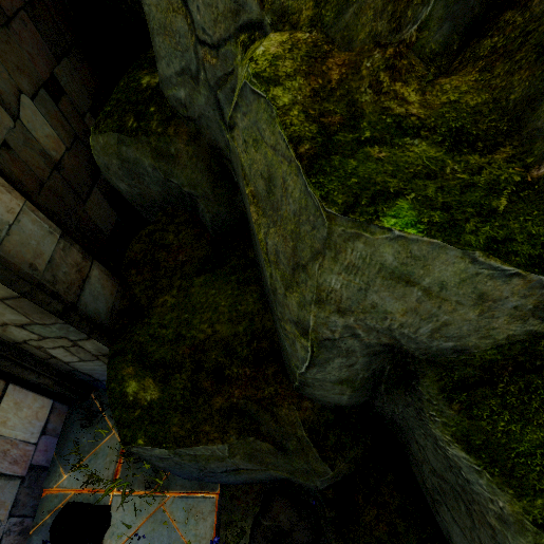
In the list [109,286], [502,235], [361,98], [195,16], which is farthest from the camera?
[109,286]

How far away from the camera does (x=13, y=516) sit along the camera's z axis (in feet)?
10.2

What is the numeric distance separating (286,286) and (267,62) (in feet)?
3.68

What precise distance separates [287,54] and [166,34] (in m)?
1.41

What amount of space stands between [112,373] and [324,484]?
1.93 metres

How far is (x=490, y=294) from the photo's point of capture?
1.36 m

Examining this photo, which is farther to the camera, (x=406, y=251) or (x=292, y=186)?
(x=292, y=186)

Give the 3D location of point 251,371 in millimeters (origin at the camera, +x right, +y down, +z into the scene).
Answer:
(-161, 792, 2608)

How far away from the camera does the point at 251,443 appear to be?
101 inches

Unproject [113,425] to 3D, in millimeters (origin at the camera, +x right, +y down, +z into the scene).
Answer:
(-1804, 1751, 3659)

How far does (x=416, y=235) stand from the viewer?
1.35 meters

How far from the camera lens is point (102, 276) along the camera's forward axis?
9.98ft

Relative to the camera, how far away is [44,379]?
11.2 ft

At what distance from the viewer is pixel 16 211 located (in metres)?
2.34

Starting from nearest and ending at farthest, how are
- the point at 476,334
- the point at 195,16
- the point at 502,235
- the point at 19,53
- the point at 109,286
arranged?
1. the point at 502,235
2. the point at 476,334
3. the point at 195,16
4. the point at 109,286
5. the point at 19,53

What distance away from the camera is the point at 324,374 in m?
2.04

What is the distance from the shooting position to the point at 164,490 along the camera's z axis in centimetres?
330

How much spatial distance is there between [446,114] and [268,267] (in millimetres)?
1154

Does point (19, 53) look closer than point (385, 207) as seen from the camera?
No

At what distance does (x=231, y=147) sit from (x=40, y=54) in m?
3.52

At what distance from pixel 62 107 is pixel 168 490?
4.96m

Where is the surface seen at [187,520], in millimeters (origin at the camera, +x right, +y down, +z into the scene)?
(-819, 2409, 3072)

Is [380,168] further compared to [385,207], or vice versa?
[380,168]
